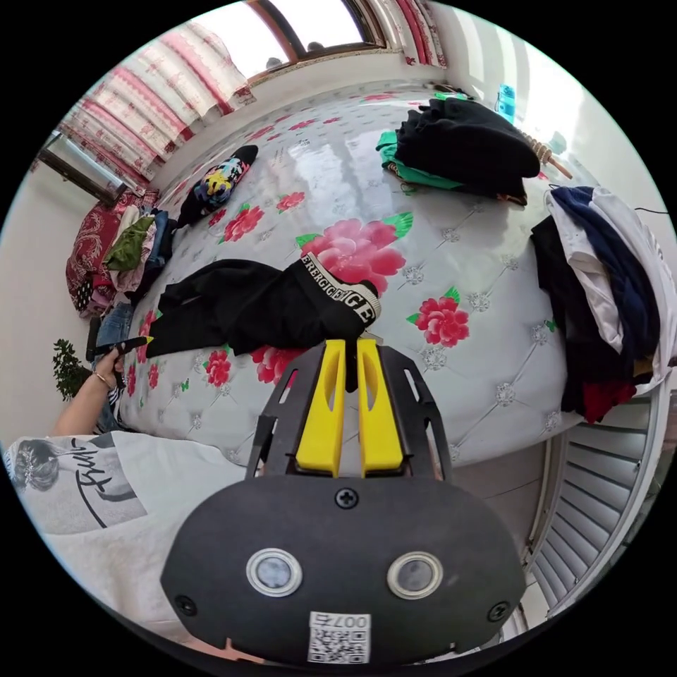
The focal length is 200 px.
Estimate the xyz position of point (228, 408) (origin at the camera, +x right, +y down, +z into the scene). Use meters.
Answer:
(-0.249, 0.137, 0.388)

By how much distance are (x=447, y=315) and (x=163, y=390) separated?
79.1 cm

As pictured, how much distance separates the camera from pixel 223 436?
1.234 feet

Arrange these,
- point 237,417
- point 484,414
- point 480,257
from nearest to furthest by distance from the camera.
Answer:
1. point 484,414
2. point 480,257
3. point 237,417

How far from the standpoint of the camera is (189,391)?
0.438 meters

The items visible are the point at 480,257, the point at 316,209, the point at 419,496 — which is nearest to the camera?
the point at 419,496

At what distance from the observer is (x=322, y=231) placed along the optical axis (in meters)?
0.427

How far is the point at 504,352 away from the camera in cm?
26.9

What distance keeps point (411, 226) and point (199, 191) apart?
802 mm

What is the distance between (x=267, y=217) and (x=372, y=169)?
1.128 ft

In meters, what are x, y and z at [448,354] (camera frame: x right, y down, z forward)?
(0.175, 0.012, 0.298)

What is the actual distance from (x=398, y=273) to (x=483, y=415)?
0.956ft

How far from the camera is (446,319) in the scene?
310mm

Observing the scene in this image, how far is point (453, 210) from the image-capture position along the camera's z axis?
1.131 feet

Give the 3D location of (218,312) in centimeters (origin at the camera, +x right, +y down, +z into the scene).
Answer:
(-29.3, -8.4, 42.2)

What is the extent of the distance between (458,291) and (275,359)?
14.54 inches

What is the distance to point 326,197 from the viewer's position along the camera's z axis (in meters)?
0.455

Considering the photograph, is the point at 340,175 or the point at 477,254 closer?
the point at 477,254

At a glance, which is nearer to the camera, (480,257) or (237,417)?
(480,257)

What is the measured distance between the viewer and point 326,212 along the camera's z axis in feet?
1.444

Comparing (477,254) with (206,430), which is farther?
(206,430)

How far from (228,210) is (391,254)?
2.220 feet

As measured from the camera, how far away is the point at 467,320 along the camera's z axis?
298 mm
